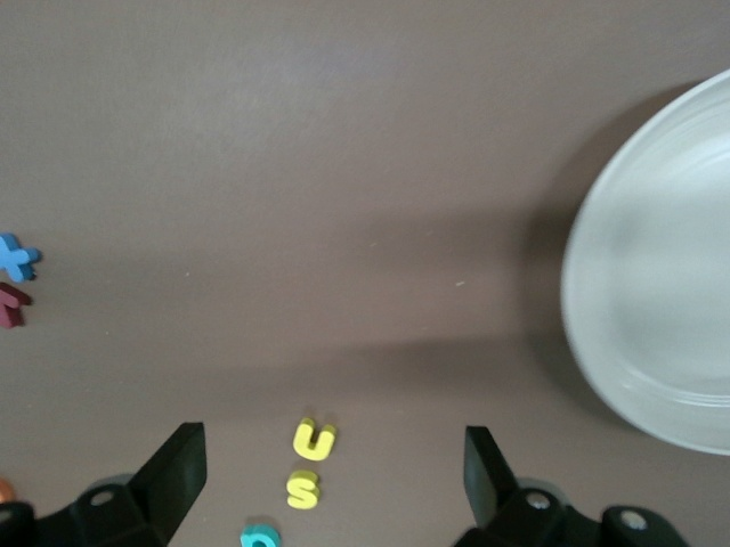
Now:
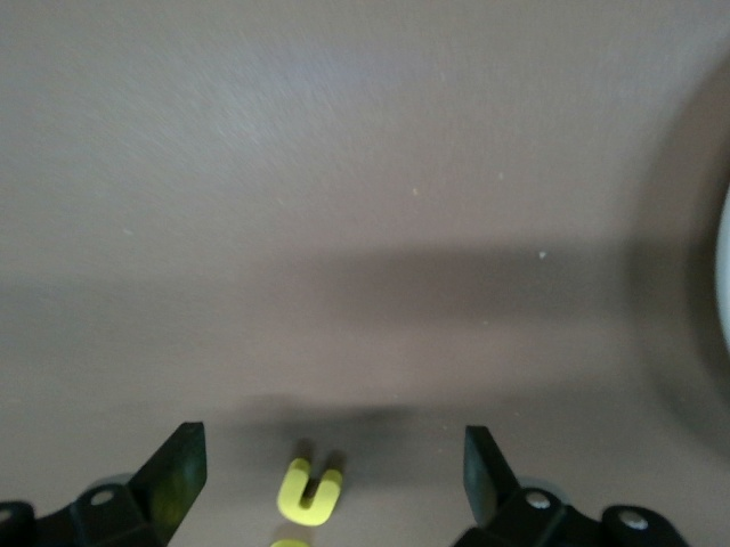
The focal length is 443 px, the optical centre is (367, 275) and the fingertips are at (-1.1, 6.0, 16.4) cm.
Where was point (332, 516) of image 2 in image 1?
[330, 454]
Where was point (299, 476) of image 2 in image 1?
[305, 428]
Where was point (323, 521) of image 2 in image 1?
[324, 457]
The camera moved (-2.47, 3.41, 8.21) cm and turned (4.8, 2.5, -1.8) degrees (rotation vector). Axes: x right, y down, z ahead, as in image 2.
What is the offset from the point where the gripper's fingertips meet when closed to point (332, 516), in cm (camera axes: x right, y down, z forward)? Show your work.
In image 1: (330, 454)
Lens distortion: small
Corrected for the turn = (330, 454) rotated by (-4.8, -2.5, 1.8) degrees = (302, 498)
Shift in x = 302 - 332 = -30 px
Pixels from centre = 302 - 367 = -65 px
Depth = (focal length * move right - pixels from centre * move ahead) / shift = (443 * (-2.47) - (-65) * 8.21) / (-30) = (-1094.21 - (-533.65)) / (-30) = -560.56 / (-30) = 18.7 cm
Right of the camera = (x - centre x) * depth / focal length = (332 - 367) * 18.7 / 443 = -1.5 cm
Down from the camera = (y - centre y) * depth / focal length = (516 - 275) * 18.7 / 443 = 10.2 cm
From the fingertips = (right, down, depth) - fingertips = (-1.5, 10.2, 18.7) - (-1.1, 6.0, 16.4) = (-0.4, 4.2, 2.3) cm
Would the fingertips close on that exact spot? no
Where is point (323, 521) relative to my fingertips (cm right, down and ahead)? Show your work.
In image 1: (324, 457)
Lens distortion: small
Corrected for the turn = (324, 457) rotated by (-4.8, -2.5, 1.8) degrees = (296, 501)
Shift in x = 296 - 323 = -27 px
Pixels from centre = 296 - 367 = -71 px
Depth = (focal length * move right - pixels from centre * move ahead) / shift = (443 * (-2.47) - (-71) * 8.21) / (-27) = (-1094.21 - (-582.91)) / (-27) = -511.3 / (-27) = 18.9 cm
Right of the camera: about -1.9 cm
Down from the camera: about 10.7 cm
From the fingertips = (right, down, depth) - fingertips = (-1.9, 10.7, 18.9) - (-1.1, 6.0, 16.4) = (-0.8, 4.7, 2.5) cm
Would the fingertips close on that exact spot? no
